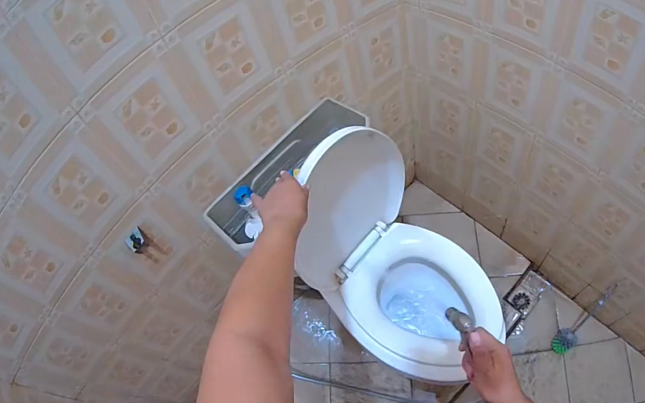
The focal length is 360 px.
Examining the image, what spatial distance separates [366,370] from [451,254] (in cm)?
59.9

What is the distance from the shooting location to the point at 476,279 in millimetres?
868

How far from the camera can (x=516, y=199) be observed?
1.09 m

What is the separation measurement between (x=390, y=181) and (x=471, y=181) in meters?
0.50

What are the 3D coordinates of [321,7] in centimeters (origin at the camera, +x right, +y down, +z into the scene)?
(-2.3, -44.8, 75.6)

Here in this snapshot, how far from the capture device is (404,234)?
97.9 centimetres

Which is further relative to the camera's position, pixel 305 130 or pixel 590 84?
pixel 305 130

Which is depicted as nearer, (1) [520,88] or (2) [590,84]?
(2) [590,84]

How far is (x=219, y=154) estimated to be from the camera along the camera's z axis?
0.81 metres

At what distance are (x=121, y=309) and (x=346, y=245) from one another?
2.121 ft

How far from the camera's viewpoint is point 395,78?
3.489ft

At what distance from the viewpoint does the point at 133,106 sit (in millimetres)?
606

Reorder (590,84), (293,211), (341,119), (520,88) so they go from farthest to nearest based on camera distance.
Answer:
1. (341,119)
2. (520,88)
3. (590,84)
4. (293,211)

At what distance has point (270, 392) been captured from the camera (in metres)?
0.28

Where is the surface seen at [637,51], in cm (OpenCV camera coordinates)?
(56.2, -31.8, 44.6)

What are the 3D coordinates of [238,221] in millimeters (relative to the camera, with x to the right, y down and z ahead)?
(-216, 48, 915)

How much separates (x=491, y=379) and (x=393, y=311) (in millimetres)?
744

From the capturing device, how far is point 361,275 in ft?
3.18

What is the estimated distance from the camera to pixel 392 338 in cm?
88.9

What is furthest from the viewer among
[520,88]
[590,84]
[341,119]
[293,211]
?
[341,119]

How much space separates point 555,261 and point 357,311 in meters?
0.80

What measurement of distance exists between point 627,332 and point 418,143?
1.14 meters
